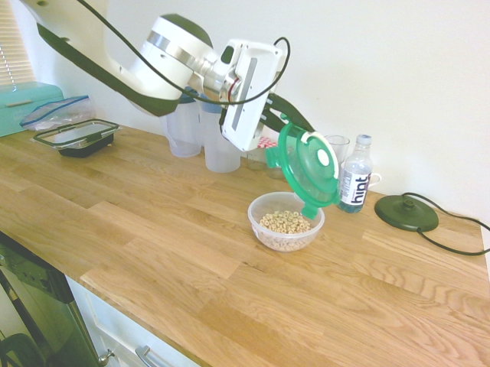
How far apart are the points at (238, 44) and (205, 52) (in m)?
0.069
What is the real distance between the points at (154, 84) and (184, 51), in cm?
7.5
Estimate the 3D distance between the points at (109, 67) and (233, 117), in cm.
23.5
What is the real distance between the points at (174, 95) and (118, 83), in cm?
10.9
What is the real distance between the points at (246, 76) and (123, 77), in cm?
20.6
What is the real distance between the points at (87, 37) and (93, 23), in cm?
1.8
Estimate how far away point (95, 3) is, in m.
0.335
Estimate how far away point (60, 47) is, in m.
0.356
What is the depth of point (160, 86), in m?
0.503
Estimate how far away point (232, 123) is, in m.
0.581
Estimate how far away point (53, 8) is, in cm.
31.4
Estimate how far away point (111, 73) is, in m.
0.422
